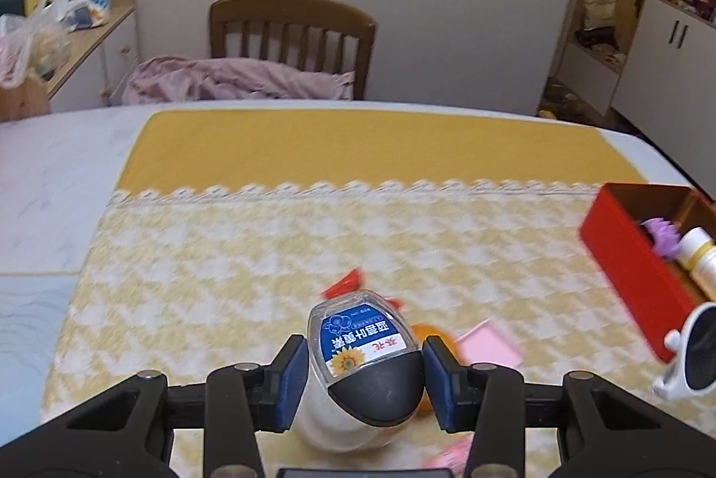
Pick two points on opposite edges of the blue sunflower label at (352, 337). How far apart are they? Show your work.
Actual span: about 2.6 cm
Edge pixels: (321, 350), (391, 322)
Span in pixels = sqrt((391 - 321)^2 + (350 - 322)^2) = 75 px
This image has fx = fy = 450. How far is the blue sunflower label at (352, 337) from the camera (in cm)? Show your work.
Depth = focal length * actual span / span in pixels = 450 * 2.6 / 75 = 15.6 cm
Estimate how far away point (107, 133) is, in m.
0.48
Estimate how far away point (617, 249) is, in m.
0.38
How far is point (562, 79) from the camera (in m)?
2.92
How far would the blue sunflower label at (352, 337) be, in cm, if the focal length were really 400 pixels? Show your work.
Depth = focal length * actual span / span in pixels = 400 * 2.6 / 75 = 13.9 cm
